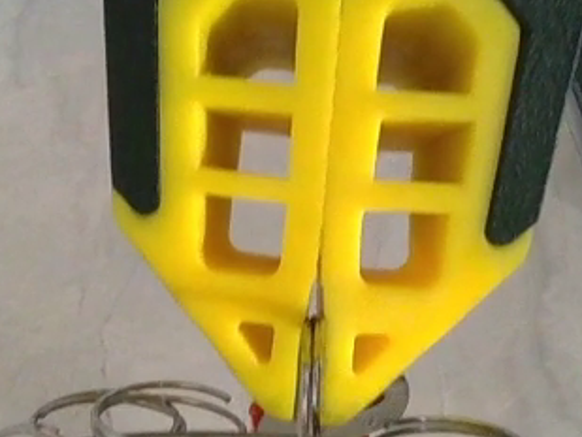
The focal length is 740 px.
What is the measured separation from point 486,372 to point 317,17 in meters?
0.267

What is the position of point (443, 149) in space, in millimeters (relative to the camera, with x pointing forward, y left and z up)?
(88, -18, 8)

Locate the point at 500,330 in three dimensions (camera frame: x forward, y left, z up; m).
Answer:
(0.330, -0.094, -0.050)

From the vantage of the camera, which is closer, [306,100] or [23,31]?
[306,100]

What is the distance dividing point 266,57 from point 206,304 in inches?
1.34

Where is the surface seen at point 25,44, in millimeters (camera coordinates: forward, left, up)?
(515, 185, 121)

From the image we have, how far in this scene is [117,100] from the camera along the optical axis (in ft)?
0.276

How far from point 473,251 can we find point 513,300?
266 mm

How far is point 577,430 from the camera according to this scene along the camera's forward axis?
29.7 cm

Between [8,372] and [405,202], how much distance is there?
297mm

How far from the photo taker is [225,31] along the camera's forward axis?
3.37 inches

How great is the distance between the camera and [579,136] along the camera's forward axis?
0.405 meters

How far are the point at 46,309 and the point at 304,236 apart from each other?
30.1cm

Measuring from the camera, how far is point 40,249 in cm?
38.6

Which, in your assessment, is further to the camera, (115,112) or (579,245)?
(579,245)

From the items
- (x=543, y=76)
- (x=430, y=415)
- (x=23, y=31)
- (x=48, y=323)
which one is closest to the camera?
(x=543, y=76)

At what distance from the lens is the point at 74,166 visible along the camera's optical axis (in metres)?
0.426

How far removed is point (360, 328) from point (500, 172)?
0.085ft

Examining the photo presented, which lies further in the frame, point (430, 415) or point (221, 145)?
point (430, 415)

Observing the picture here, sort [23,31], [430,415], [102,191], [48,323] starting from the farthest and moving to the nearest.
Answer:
[23,31]
[102,191]
[48,323]
[430,415]

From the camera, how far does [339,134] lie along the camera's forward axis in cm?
8.4

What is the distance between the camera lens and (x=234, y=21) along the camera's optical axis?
85 mm

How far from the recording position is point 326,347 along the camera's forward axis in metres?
0.094
